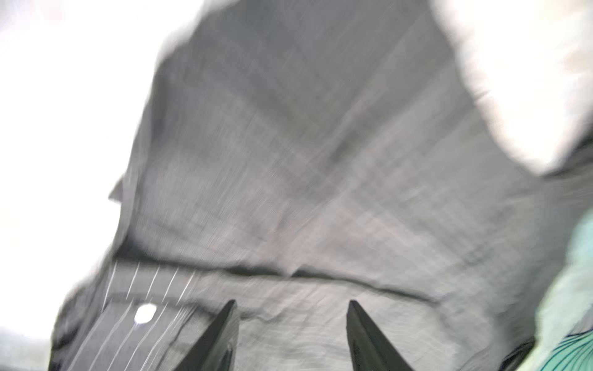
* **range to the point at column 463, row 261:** 277 mm
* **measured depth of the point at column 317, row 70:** 154 mm
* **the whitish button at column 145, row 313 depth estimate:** 168 mm
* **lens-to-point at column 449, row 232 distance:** 250 mm
